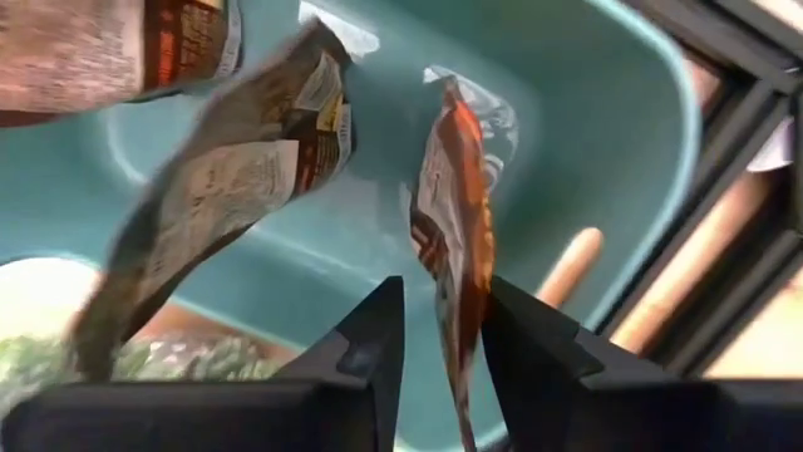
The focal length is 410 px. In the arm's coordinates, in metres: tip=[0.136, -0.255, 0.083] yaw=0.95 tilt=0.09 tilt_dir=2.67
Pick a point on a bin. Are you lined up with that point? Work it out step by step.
Bin: at (590, 138)
Spot straight below the gripper: (425, 216)
Error right in the picture: about 0.057 m
Error up in the picture: about 0.037 m
Picture right, in the arm's axes = (cos(yaw), sin(yaw)) = (cos(0.95), sin(0.95)) = (0.582, 0.813)
Picture up, in the arm's axes = (-sin(yaw), cos(yaw)) = (-0.813, 0.582)
Move = error right * picture right + error up * picture up = 0.057 * (0.582, 0.813) + 0.037 * (-0.813, 0.582) = (0.003, 0.068) m
Target = tip + move = (0.136, -0.255) + (0.003, 0.068) = (0.139, -0.187) m
Distance to move = sqrt(0.003^2 + 0.068^2) = 0.068 m
Lined up (within 0.02 m)? 0.068 >= 0.02, so no
